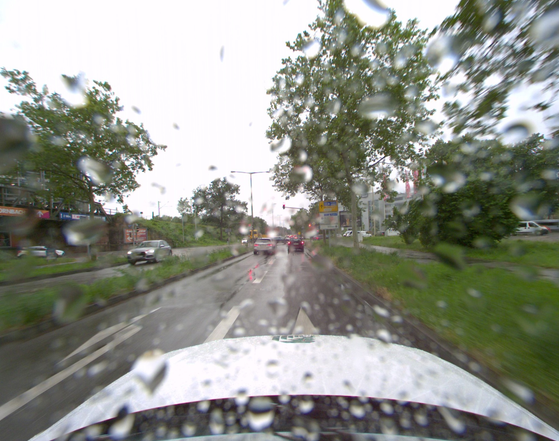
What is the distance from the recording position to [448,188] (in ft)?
52.0

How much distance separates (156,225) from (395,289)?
5905 centimetres

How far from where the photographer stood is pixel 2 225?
41800mm

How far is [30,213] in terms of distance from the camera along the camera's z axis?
114ft

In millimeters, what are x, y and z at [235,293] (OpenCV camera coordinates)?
(-1167, 1933, 6917)

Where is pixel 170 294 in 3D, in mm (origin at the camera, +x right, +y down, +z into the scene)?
(-3798, 2560, 9203)

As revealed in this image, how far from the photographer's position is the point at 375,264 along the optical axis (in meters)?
10.9

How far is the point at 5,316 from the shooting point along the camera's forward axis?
166 inches

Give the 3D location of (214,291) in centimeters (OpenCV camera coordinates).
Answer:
(-181, 196, 730)

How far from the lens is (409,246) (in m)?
22.2

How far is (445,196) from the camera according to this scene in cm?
1601

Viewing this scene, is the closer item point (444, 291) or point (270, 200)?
point (444, 291)

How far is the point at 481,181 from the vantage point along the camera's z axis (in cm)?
1562

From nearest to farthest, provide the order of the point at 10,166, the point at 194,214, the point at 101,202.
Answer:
the point at 10,166, the point at 101,202, the point at 194,214

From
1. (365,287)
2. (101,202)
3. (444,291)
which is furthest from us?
(101,202)

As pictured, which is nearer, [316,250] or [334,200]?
[316,250]

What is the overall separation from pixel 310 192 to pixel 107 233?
3914cm

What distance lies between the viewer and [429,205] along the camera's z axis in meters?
17.5

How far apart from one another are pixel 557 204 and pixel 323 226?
73289 millimetres

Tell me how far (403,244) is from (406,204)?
4096mm

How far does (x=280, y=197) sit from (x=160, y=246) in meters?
12.3

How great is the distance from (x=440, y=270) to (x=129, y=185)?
76.9 ft
